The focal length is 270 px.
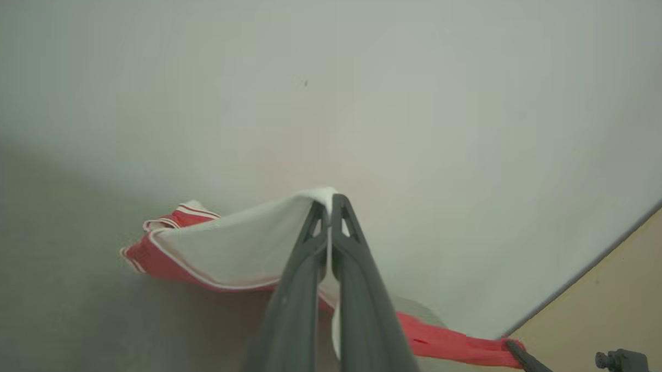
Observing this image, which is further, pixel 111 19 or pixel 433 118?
pixel 433 118

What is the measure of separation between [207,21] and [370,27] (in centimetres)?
24.1

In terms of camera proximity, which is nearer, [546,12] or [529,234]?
[546,12]

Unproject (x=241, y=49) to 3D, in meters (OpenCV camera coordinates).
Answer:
(-0.128, -0.196, 0.384)

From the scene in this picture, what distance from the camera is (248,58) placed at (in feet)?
1.283

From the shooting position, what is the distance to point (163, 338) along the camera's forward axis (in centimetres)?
21.5

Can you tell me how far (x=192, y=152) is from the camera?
41.7cm

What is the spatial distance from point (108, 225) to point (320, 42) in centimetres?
37.7

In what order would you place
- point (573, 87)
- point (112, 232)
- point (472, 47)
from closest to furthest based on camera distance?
point (112, 232), point (472, 47), point (573, 87)

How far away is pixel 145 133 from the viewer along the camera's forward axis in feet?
1.266

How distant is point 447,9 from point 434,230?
0.468 metres

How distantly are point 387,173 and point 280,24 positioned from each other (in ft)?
1.066

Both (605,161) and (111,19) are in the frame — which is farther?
(605,161)

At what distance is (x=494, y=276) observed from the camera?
839 millimetres

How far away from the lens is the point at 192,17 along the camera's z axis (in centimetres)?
35.1

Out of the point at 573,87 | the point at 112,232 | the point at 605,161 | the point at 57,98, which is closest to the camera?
the point at 112,232

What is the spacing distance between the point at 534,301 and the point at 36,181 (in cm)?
145.2

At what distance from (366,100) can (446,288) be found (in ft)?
2.044

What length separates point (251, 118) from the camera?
426mm

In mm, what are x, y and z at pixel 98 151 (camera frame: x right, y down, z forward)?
(-338, -51, 374)

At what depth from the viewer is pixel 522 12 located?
49.0 cm

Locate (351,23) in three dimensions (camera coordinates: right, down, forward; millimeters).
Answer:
(33, -252, 416)

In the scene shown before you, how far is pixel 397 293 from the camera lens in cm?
72.3
